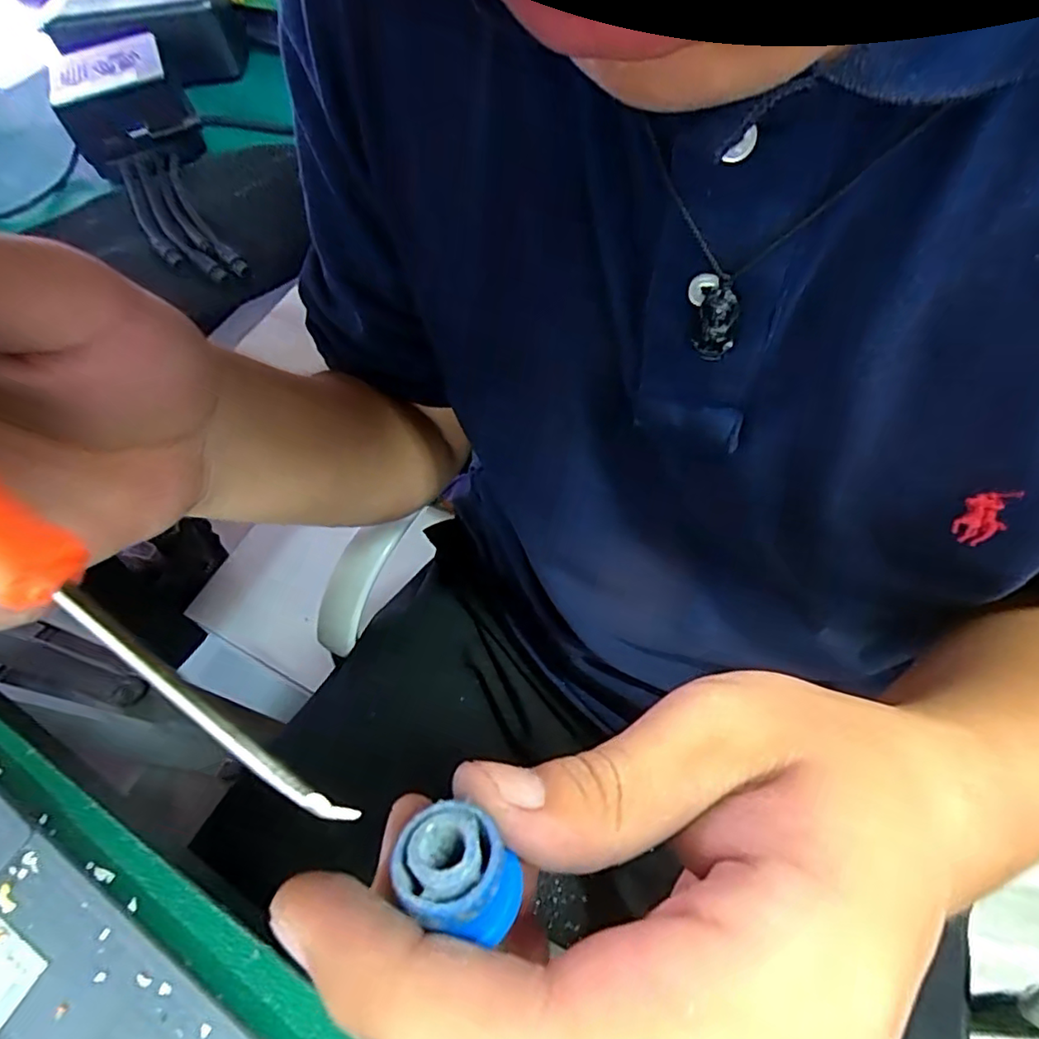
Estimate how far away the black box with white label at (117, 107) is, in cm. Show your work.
Opposite edges: (81, 49), (120, 181)
True span ≈ 9.3 cm
Span in the image = √((120 - 81)² + (181 - 49)²) = 138 px
Focal length ≈ 580 px
Depth = focal length × true span / span in the image = 580 × 9.3 / 138 = 39.1 cm
